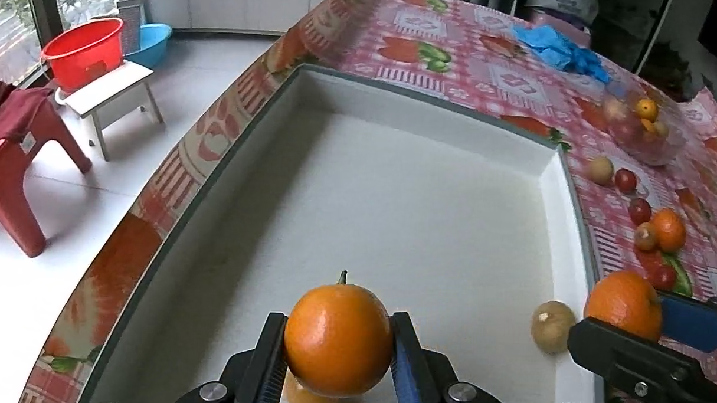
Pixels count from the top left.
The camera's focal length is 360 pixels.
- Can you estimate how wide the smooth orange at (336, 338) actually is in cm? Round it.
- 3cm
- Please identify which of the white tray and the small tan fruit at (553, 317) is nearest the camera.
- the small tan fruit
